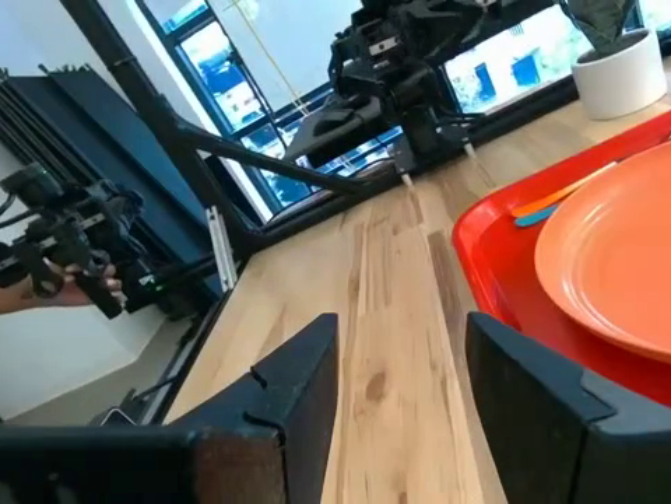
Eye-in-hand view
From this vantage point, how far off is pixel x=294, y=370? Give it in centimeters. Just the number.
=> 7.4
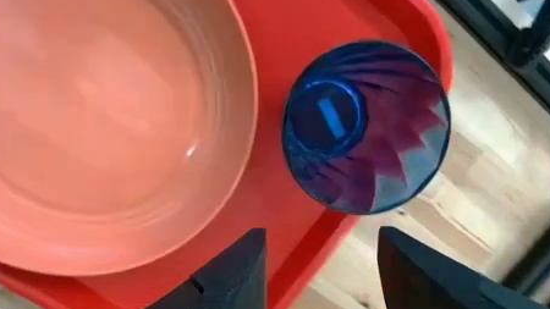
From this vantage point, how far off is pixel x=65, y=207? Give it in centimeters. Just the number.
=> 30.2
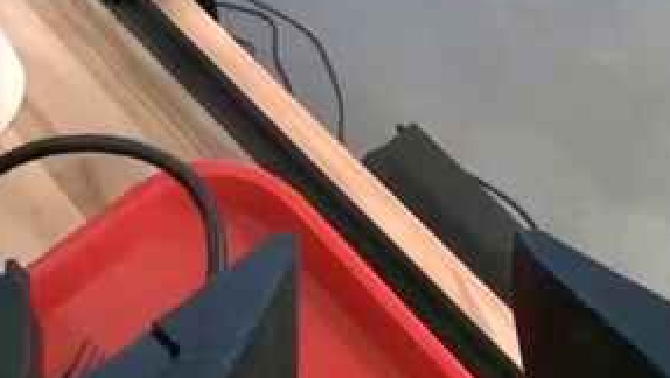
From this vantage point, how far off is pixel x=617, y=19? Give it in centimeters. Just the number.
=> 155.9
